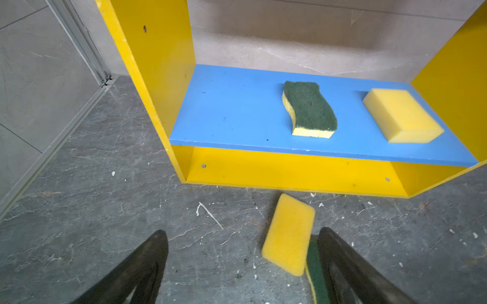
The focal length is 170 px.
Input: Which sideways nudge to the wavy green sponge seen at (310, 108) is the risky one with the yellow block seen at (401, 115) nearby, left or right from the camera's view?
Output: right
Input: If this photo were rotated 180 degrees, would the yellow block seen at (401, 115) end up right of centre?
Output: no
